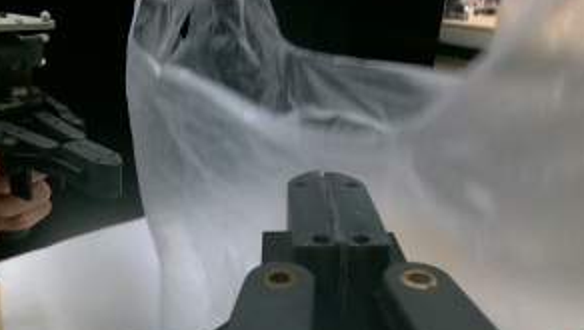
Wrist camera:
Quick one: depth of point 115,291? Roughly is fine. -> 479 mm
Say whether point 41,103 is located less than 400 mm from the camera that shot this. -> yep
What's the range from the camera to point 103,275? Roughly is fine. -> 505 mm
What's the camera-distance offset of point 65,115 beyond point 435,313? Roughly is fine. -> 236 mm
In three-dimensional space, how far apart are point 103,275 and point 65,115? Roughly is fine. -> 275 mm
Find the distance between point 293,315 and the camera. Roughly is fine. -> 62 mm
